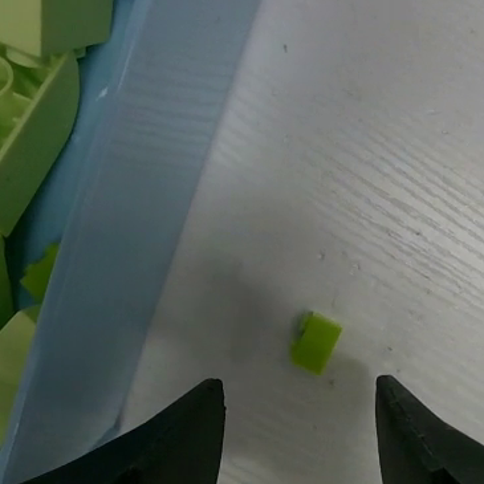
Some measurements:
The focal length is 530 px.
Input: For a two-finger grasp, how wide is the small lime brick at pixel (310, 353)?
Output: 10 mm
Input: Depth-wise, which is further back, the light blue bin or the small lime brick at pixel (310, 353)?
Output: the small lime brick
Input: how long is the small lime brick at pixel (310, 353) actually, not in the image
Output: 16 mm
